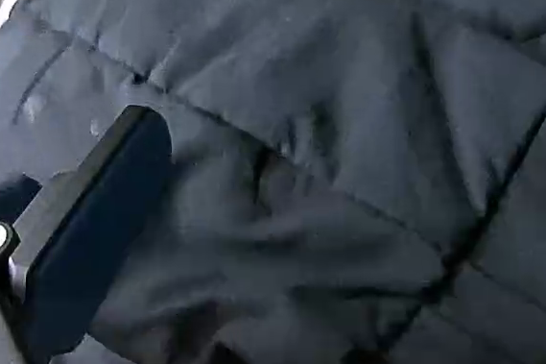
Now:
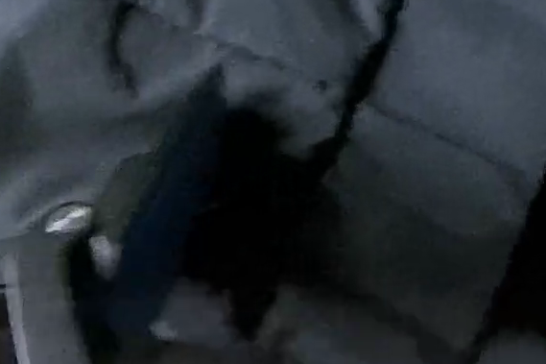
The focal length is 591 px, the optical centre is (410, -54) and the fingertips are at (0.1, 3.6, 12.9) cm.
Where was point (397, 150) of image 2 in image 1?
[484, 298]
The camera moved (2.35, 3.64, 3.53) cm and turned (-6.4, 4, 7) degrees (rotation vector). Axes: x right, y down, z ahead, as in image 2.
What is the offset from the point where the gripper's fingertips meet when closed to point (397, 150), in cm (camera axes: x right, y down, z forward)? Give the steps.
Match in image 1: (484, 298)
Lens distortion: too large to triangulate
Estimated depth ≈ 10.4 cm
Right of the camera ≈ -0.2 cm
Down from the camera ≈ 3.8 cm
Offset = (right, down, depth) - fingertips = (-0.2, 3.8, 10.4) - (0.1, 3.6, 12.9) = (-0.3, 0.2, -2.5) cm
Between the fingers? yes
